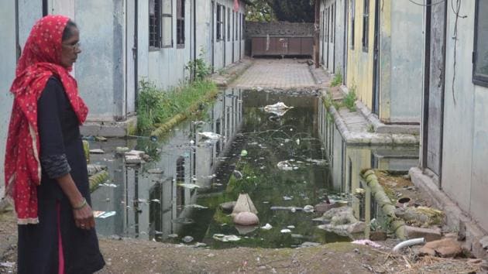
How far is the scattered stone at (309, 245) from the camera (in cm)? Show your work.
Edge pixels: (299, 245), (320, 243)
Physical size ≈ 19.3 cm
Size in pixels = √((320 - 299)² + (245 - 243)²) = 21 px
Focal length ≈ 770 px
Distance from the camera = focal length × physical size / size in pixels = 770 × 19.3 / 21 = 707.7 cm
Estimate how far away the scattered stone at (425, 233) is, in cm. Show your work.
Edge pixels: (404, 232), (442, 236)
Physical size ≈ 32.4 cm
Size in pixels = √((442 - 404)² + (236 - 232)²) = 38 px
Distance from the camera = focal length × physical size / size in pixels = 770 × 32.4 / 38 = 656.5 cm
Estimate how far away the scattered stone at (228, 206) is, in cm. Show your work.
Edge pixels: (219, 204), (235, 204)
Physical size ≈ 17.3 cm
Size in pixels = 235 - 219 = 16 px
Distance from the camera = focal length × physical size / size in pixels = 770 × 17.3 / 16 = 832.6 cm
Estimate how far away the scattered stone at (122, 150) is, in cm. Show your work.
Edge pixels: (114, 150), (129, 150)
Physical size ≈ 21.7 cm
Size in pixels = 129 - 114 = 15 px
Distance from the camera = focal length × physical size / size in pixels = 770 × 21.7 / 15 = 1113.9 cm
